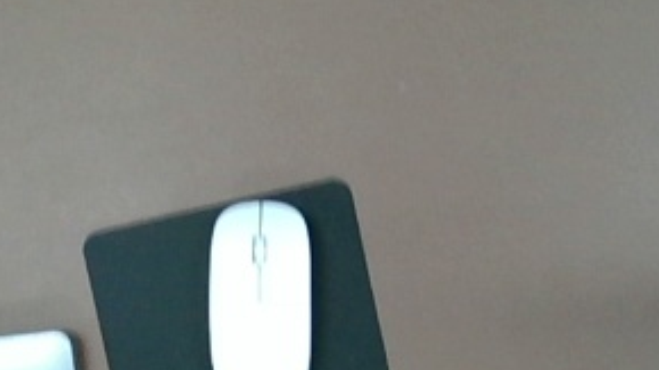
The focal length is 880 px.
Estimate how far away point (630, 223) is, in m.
0.51
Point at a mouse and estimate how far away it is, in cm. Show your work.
Location: (260, 291)
Edge pixels: (210, 301), (310, 301)
Span in the image = 310 - 210 = 100 px
Real span ≈ 5.7 cm
Distance = focal length · real span / span in the image = 880 · 5.7 / 100 = 50.2 cm
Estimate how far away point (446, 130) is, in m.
0.51
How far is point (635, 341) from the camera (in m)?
0.51
